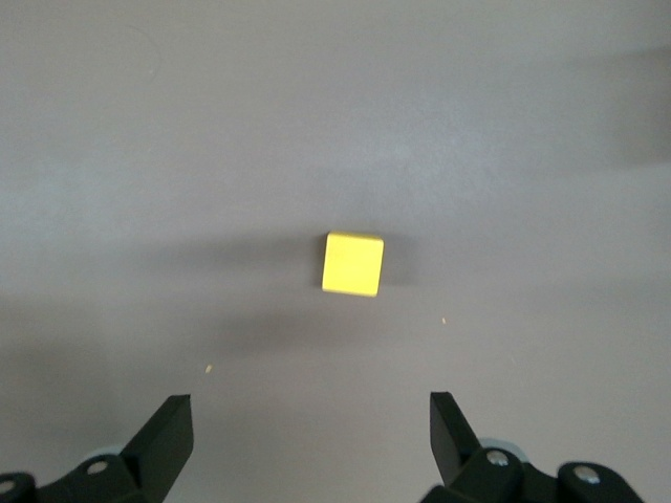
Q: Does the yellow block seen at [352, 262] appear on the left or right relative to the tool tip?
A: right
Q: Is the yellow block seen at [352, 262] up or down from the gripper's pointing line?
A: up
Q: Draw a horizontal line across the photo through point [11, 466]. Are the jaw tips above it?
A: yes
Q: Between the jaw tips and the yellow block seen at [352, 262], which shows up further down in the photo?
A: the jaw tips
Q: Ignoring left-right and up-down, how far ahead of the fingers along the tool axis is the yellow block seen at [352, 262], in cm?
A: 20.0cm
